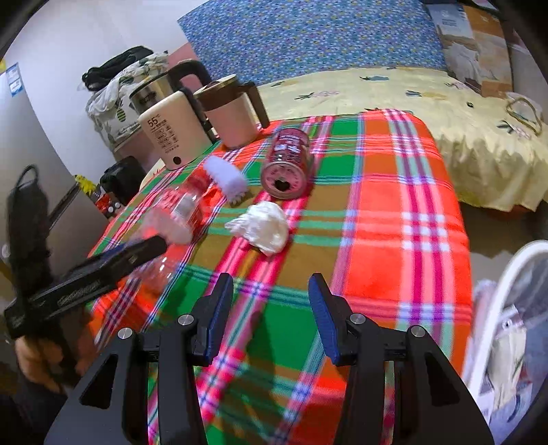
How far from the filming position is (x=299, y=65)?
3.412 feet

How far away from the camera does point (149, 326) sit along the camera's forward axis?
6.69 inches

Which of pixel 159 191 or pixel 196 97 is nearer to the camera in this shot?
pixel 196 97

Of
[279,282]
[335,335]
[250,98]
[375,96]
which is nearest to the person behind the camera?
[335,335]

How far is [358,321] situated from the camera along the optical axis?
7.5 cm

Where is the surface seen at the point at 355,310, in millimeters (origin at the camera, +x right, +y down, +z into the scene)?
(58, 55, 123)

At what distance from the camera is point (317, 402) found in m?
0.091

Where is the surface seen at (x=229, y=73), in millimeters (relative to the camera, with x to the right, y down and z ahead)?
(-270, -1089, 1192)

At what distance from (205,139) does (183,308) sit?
387 millimetres

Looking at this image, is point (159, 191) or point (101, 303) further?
point (159, 191)

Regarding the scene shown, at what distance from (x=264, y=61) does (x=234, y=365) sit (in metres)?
1.518

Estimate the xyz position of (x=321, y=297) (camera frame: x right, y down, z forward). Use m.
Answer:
(0.026, 0.034, 0.095)

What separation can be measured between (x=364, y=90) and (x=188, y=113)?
70.7cm

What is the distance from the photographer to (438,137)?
32.4cm

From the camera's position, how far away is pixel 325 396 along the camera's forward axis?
0.304 ft

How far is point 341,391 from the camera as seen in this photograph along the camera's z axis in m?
0.092

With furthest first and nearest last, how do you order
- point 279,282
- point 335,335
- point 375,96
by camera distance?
point 375,96
point 279,282
point 335,335

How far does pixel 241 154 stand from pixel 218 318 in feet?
1.045

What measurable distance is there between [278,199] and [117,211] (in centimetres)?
118.8

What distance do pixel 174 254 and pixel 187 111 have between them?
0.327m

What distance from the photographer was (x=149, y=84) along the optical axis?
0.310 metres

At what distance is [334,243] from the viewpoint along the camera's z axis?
166 mm

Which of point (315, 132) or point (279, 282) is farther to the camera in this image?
point (315, 132)
